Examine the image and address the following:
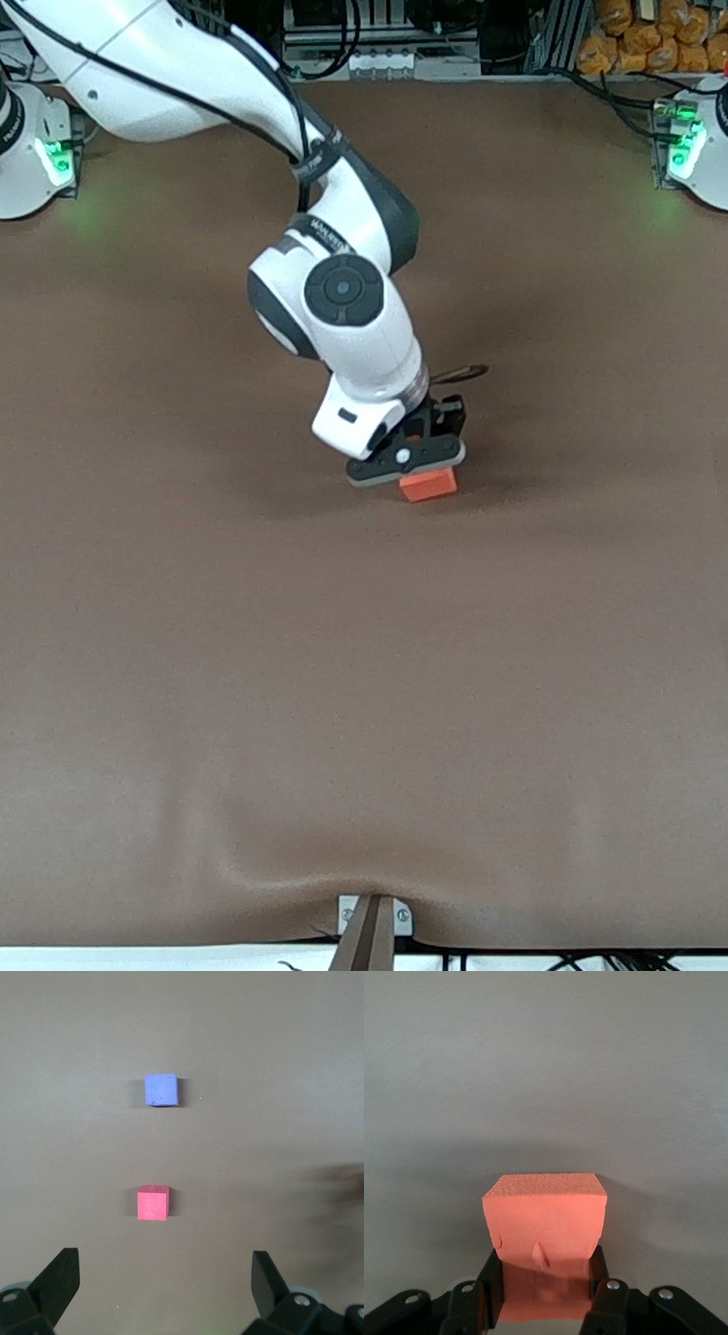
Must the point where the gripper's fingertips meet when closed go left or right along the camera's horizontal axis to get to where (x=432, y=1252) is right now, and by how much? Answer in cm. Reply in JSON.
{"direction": "left", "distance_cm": 7.6}

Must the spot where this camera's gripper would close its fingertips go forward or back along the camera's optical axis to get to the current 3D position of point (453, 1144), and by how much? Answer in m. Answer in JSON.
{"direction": "forward", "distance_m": 0.028}

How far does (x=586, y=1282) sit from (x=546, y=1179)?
0.185ft

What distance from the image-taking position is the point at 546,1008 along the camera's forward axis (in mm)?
175

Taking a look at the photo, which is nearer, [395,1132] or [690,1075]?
[690,1075]

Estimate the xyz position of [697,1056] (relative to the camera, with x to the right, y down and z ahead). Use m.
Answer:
(0.085, -0.054, 0.157)

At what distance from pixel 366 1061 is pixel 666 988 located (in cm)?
19.6

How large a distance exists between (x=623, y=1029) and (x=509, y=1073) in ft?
0.237

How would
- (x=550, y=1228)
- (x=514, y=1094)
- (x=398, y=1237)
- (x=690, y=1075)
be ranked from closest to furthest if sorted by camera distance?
(x=550, y=1228) → (x=690, y=1075) → (x=514, y=1094) → (x=398, y=1237)

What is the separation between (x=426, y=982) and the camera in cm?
19.6

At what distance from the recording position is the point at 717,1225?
0.159 meters

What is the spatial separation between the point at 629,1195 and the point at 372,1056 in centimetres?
19.1

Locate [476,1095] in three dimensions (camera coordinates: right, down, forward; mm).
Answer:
(-43, -36, 187)

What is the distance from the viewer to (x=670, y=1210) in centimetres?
16.5

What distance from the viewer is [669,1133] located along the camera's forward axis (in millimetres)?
164

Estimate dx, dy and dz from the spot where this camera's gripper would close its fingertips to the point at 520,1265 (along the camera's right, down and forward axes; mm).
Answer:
(-13, -7, -23)

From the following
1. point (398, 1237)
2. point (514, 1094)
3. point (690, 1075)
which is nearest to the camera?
point (690, 1075)

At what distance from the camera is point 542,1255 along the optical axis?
5.48 inches

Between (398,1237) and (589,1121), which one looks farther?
(398,1237)

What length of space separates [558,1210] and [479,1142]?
0.254 feet

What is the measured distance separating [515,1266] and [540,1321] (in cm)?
6.6

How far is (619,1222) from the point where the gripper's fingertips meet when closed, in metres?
0.047

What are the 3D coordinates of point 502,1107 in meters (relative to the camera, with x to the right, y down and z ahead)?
(-0.027, -0.028, 0.184)

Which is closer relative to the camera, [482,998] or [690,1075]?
[690,1075]

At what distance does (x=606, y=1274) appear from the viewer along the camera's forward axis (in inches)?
4.98

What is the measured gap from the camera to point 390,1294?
20.9cm

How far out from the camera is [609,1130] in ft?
0.564
